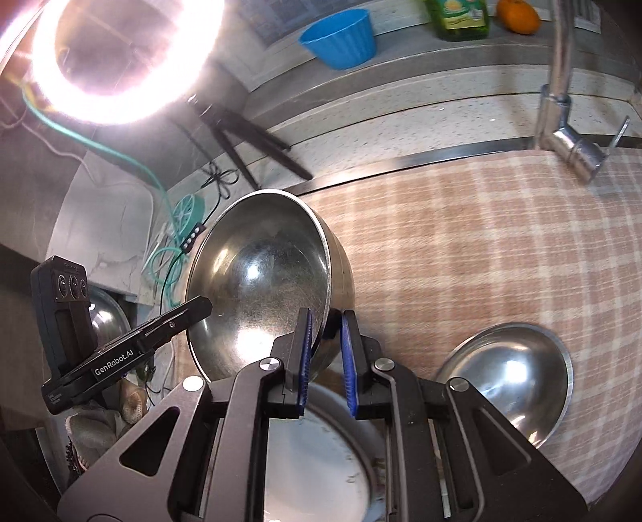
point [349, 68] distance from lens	28 centimeters
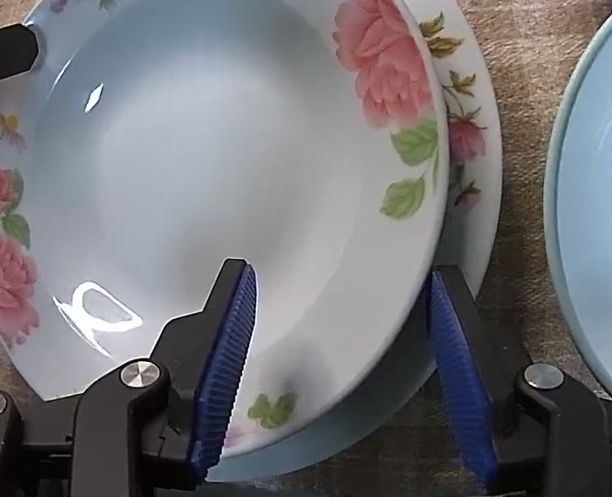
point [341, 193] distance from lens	15 centimeters
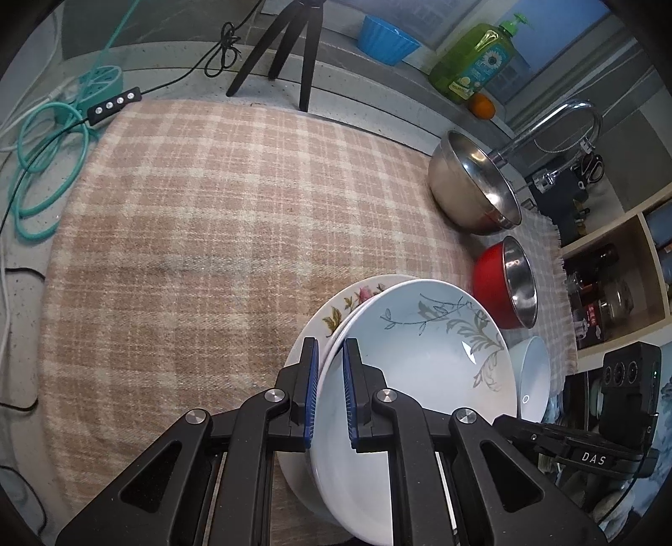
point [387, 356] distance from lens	16 centimeters
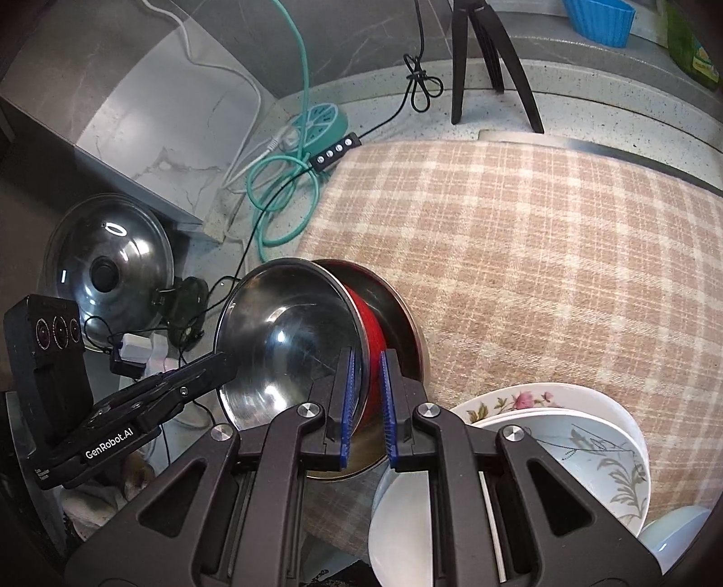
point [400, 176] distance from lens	27 centimeters
